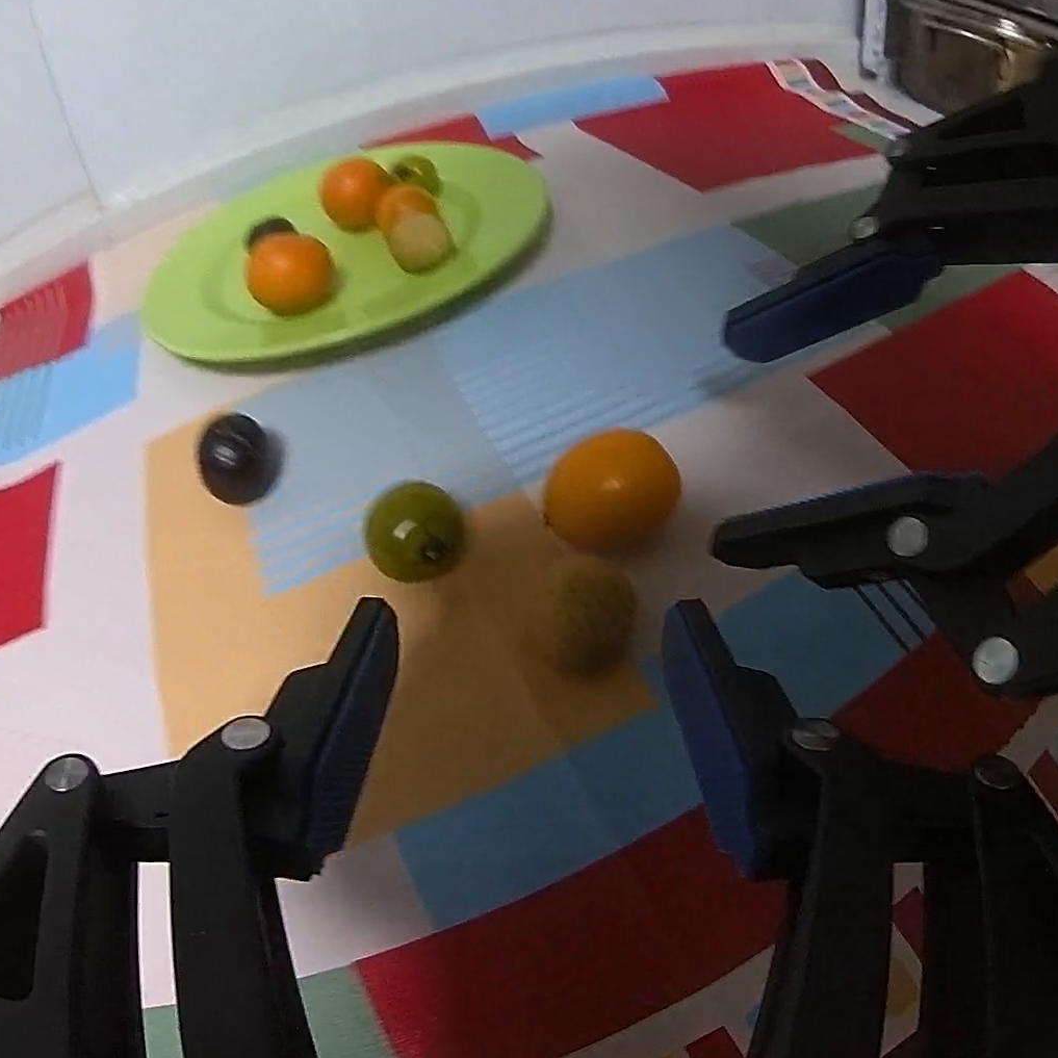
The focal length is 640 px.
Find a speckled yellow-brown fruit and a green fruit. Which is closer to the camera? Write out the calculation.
Speckled yellow-brown fruit: pixel (586, 615), depth ≈ 14.2 cm
Green fruit: pixel (412, 525), depth ≈ 16.2 cm
Compare the depths: 14.2 < 16.2
Closer: speckled yellow-brown fruit
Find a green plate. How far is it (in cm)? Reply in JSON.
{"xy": [199, 309], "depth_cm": 27.9}
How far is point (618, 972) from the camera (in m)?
0.101
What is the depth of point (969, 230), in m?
0.105
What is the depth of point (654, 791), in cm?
12.9
